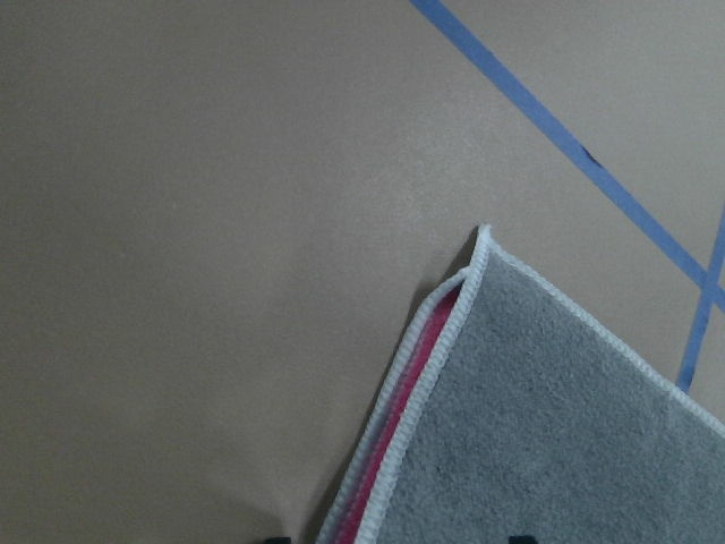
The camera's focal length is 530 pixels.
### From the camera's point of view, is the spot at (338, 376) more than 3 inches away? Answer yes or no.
Yes.

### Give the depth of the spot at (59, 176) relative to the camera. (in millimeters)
Roughly 134 millimeters.

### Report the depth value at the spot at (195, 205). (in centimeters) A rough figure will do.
I'd say 15 centimeters.

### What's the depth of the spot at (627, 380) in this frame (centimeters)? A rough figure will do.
Around 22 centimeters.

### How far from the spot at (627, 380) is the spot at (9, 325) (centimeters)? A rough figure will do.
Roughly 22 centimeters in a straight line.

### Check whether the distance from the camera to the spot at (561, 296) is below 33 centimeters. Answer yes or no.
Yes.

